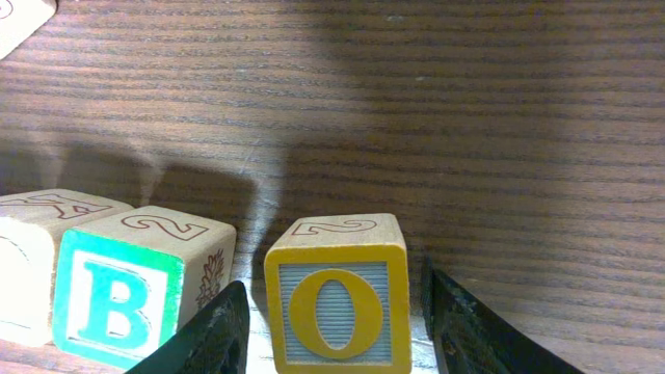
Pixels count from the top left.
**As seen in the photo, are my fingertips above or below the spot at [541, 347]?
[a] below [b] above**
[b]

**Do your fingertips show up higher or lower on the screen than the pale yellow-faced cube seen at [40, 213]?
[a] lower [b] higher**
[a]

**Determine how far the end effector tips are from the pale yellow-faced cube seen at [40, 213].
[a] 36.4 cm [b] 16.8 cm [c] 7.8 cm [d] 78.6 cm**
[c]

